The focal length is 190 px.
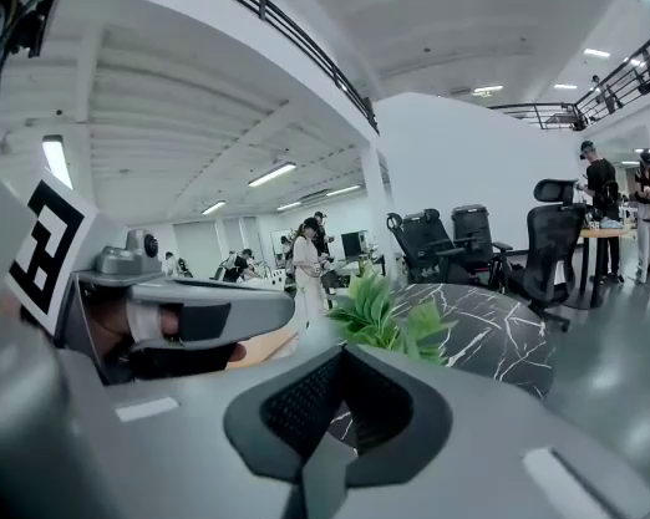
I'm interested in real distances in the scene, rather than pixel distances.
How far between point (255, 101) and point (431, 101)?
3347mm

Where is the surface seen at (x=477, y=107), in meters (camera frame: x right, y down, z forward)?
(2.804, -2.919, 2.255)

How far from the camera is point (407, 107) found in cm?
295.1

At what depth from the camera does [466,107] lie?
2.368 meters

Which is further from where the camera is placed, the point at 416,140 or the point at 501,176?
the point at 416,140

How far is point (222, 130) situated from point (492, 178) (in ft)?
14.183

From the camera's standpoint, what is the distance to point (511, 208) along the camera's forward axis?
7.617 feet

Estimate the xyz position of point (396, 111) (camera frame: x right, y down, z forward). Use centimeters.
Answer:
(140.1, -307.8, 308.3)

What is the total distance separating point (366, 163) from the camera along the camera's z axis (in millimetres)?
2866

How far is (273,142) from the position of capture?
2.657 m

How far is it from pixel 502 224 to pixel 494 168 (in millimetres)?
1037

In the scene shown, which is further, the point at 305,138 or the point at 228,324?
the point at 305,138

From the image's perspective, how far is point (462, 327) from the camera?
1.564 ft

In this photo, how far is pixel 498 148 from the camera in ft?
7.347

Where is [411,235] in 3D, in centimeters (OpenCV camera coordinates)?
(138.6, -38.2, 280.6)

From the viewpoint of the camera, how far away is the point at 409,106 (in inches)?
115.35

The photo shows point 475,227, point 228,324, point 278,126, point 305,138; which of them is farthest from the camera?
point 305,138

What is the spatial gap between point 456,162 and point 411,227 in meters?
1.598

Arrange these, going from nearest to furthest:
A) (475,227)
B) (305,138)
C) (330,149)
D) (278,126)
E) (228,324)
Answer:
(228,324) < (278,126) < (475,227) < (305,138) < (330,149)

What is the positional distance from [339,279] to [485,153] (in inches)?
135.75

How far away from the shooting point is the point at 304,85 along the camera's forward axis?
4.370 feet

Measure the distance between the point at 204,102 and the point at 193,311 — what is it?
243.7 cm

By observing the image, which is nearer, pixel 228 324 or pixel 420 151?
pixel 228 324
